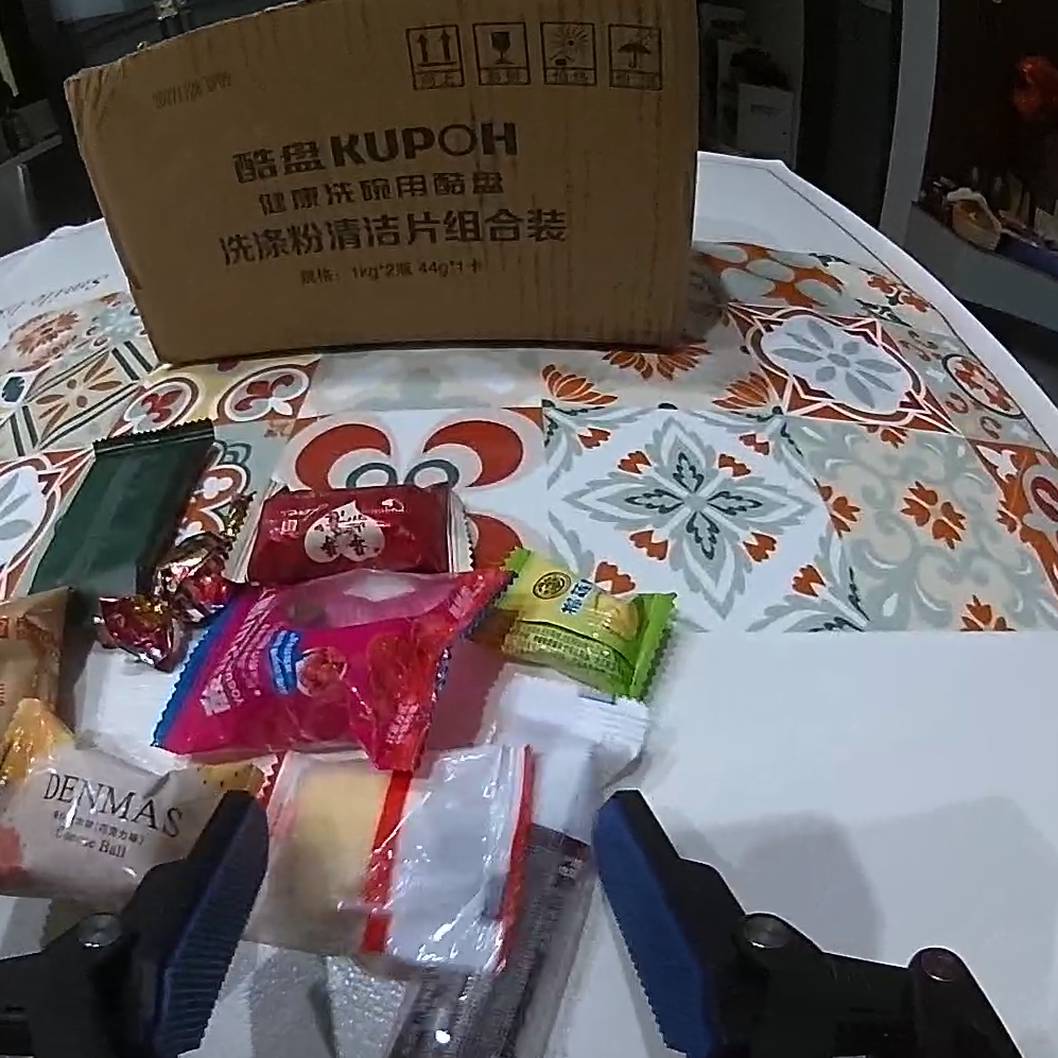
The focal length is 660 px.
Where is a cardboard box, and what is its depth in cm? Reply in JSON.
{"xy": [466, 156], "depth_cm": 18.1}
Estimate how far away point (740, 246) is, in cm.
31.1
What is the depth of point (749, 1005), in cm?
6.3
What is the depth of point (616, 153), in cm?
17.1
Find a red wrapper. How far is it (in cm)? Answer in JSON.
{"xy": [301, 534], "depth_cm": 17.0}
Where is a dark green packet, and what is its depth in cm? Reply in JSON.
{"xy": [113, 534], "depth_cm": 19.4}
